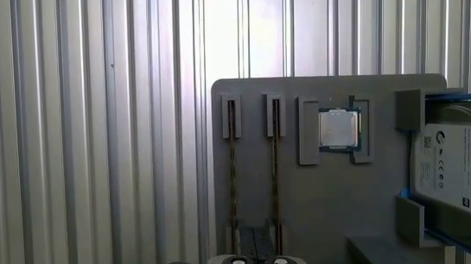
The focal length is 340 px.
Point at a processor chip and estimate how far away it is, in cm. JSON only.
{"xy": [340, 123], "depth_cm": 28.7}
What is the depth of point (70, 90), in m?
0.297
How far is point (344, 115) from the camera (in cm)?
28.6
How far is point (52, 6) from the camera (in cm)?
29.3
